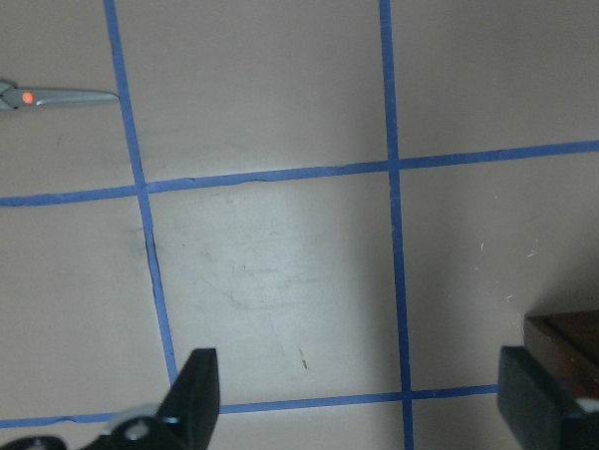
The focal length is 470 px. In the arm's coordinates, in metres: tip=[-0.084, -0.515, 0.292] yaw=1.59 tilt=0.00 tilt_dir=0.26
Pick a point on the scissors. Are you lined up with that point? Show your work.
Scissors: pixel (12, 99)
Spot straight below the gripper: (344, 215)
Error right in the picture ≈ -0.298 m
Error up in the picture ≈ 0.113 m
Picture right, in the arm's axes = (cos(yaw), sin(yaw)) = (cos(1.59), sin(1.59)) = (-0.019, 1.000)
Picture up, in the arm's axes = (-sin(yaw), cos(yaw)) = (-1.000, -0.019)
Move = error right * picture right + error up * picture up = -0.298 * (-0.019, 1.000) + 0.113 * (-1.000, -0.019) = (-0.107, -0.300) m
Goal = tip + move = (-0.084, -0.515) + (-0.107, -0.300) = (-0.191, -0.815) m
Distance to move = sqrt((-0.107)^2 + (-0.300)^2) = 0.319 m
Lined up (within 0.02 m)? 0.319 >= 0.02, so no
